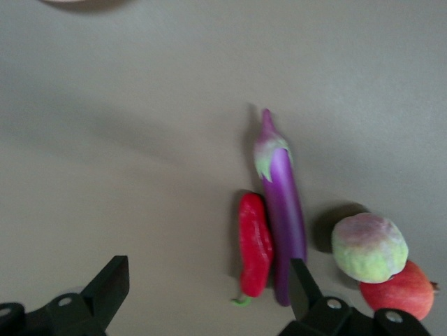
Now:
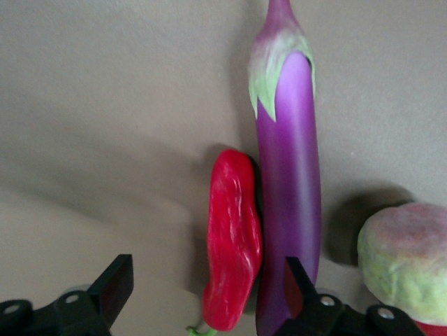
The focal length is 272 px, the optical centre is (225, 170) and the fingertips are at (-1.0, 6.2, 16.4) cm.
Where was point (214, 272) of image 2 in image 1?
[245, 263]
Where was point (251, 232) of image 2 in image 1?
[265, 239]
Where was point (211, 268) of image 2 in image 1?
[243, 261]
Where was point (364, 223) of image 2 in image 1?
[334, 227]
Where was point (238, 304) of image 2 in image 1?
[262, 281]
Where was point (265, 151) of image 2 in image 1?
[268, 197]
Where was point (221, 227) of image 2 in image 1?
[246, 237]
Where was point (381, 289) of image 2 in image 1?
[343, 266]
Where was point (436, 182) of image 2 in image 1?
[376, 198]
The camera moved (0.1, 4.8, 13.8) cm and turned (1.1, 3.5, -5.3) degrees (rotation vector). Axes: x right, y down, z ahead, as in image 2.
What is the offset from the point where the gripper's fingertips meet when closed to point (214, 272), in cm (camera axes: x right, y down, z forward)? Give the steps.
Match in image 1: (245, 263)
Lens distortion: small
Corrected for the turn = (245, 263) rotated by (-1.1, -3.5, 5.3) degrees = (219, 269)
Parallax in x = 219 - 214 = 5 px, too small to triangulate
Estimated depth ≈ 18.3 cm
Right of the camera = (x - centre x) × depth / focal length = (214 - 225) × 18.3 / 272 = -0.7 cm
Down from the camera = (y - centre y) × depth / focal length = (272 - 170) × 18.3 / 272 = 6.9 cm
Offset = (right, down, depth) - fingertips = (-0.7, 6.9, 18.3) - (-1.0, 6.2, 16.4) = (0.3, 0.7, 1.9) cm
Is that point where the fingertips would close? no
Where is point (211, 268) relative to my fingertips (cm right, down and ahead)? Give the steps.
Match in image 1: (243, 261)
Lens distortion: small
Corrected for the turn = (243, 261) rotated by (-1.1, -3.5, 5.3) degrees = (218, 267)
Parallax in x = 218 - 211 = 7 px, too small to triangulate
Estimated depth ≈ 18.4 cm
Right of the camera = (x - centre x) × depth / focal length = (211 - 225) × 18.4 / 272 = -0.9 cm
Down from the camera = (y - centre y) × depth / focal length = (268 - 170) × 18.4 / 272 = 6.6 cm
Offset = (right, down, depth) - fingertips = (-0.9, 6.6, 18.4) - (-1.0, 6.2, 16.4) = (0.1, 0.4, 2.0) cm
Is that point where the fingertips would close? no
